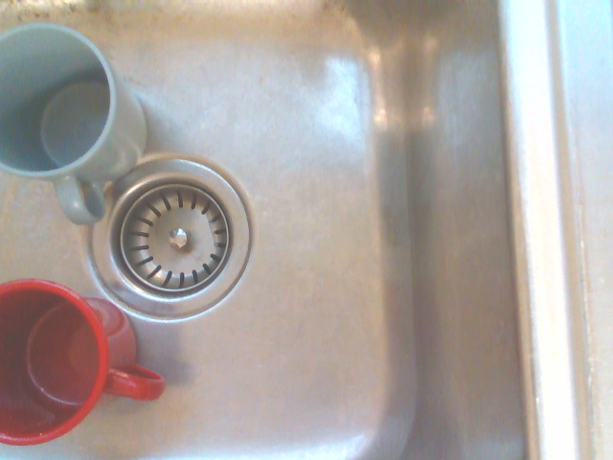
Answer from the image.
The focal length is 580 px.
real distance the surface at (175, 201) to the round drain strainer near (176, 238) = 2.6 centimetres
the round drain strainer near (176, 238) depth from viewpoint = 41.1 centimetres
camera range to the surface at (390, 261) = 40.4 centimetres
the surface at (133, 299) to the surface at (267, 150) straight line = 14.0 centimetres
